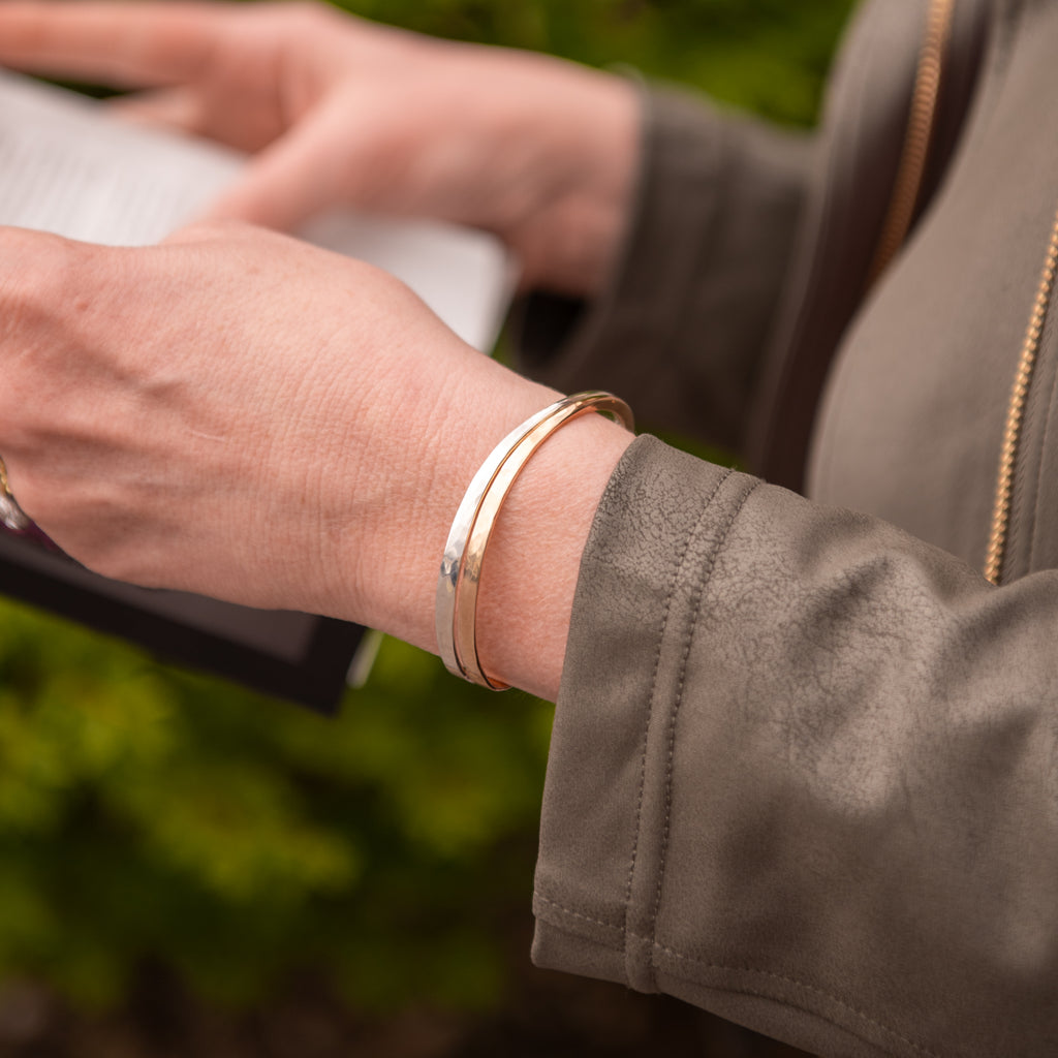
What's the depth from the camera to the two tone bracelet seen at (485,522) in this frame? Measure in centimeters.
29cm
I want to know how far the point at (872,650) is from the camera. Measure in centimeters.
27cm
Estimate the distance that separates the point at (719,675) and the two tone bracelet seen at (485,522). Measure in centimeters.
5cm
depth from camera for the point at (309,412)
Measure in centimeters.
31cm
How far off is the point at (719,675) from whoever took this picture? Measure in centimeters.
27cm
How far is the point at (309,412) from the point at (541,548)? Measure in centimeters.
6cm
